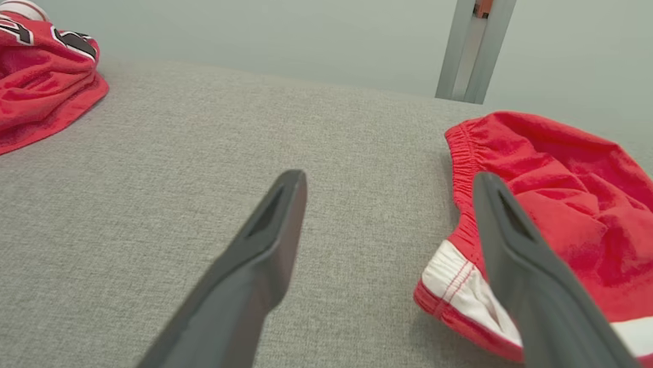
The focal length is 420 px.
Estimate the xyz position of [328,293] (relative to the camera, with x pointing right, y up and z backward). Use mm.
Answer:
(2, -59, -230)

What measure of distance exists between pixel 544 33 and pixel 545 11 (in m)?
0.04

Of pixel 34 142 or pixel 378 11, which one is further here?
pixel 378 11

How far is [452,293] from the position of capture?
18.0 centimetres

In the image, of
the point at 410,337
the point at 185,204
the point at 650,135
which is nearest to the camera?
the point at 410,337

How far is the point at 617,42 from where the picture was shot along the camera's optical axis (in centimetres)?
68.0

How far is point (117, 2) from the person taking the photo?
0.73m

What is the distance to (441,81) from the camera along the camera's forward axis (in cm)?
76.1

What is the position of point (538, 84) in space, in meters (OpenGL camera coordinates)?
(0.406, 0.191, -0.742)

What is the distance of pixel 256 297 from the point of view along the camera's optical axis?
7.9cm

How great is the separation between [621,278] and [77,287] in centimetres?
28.4

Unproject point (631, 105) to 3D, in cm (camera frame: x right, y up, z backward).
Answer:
(60.8, 15.7, -74.7)

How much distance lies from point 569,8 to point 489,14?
0.14m

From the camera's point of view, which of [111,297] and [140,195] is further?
[140,195]

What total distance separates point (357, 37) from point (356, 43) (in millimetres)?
12

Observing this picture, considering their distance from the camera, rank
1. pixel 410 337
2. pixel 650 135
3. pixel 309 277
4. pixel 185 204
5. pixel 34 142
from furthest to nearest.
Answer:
pixel 650 135 > pixel 34 142 > pixel 185 204 > pixel 309 277 > pixel 410 337

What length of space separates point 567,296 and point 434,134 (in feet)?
1.07

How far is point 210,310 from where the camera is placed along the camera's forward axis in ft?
0.23

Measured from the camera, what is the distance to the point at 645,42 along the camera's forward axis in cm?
67.4

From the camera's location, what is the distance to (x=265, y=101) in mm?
406

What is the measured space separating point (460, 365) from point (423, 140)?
0.687ft

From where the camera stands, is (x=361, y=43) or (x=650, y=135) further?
(x=361, y=43)

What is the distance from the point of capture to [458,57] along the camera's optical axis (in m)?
0.73
